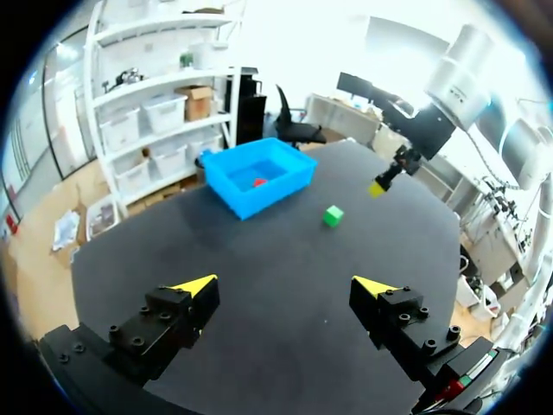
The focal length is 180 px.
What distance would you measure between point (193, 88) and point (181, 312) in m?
1.621

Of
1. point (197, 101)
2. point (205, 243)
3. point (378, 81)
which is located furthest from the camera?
point (378, 81)

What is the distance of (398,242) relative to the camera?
1.280 feet

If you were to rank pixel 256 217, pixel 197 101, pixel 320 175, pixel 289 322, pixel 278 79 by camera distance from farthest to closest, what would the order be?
pixel 278 79 → pixel 197 101 → pixel 320 175 → pixel 256 217 → pixel 289 322

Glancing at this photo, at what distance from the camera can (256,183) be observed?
1.322ft

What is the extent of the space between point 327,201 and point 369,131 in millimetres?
2861

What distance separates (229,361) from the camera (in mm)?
175

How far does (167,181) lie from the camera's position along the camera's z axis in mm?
1247

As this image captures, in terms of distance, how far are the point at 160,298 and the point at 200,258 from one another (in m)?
0.242

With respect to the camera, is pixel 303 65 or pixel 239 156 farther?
pixel 303 65

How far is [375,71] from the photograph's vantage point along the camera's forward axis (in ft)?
6.929

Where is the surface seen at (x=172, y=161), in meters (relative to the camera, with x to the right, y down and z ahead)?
(-0.884, -0.399, 1.205)

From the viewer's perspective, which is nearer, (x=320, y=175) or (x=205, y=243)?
(x=205, y=243)

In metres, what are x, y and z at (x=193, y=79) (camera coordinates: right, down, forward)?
(-0.839, -1.224, 1.209)

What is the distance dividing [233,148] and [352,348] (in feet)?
1.591

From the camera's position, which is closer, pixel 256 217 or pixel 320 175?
pixel 256 217

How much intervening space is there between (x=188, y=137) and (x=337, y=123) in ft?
8.568

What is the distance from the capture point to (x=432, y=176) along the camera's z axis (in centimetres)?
214.8

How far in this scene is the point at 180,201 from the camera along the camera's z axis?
0.367m

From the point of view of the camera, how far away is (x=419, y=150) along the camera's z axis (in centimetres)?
20.6

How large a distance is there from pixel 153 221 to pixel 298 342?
1.155ft

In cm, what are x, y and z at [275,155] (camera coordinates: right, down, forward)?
(-2.7, -16.8, 52.3)

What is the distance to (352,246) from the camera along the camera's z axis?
14.09 inches
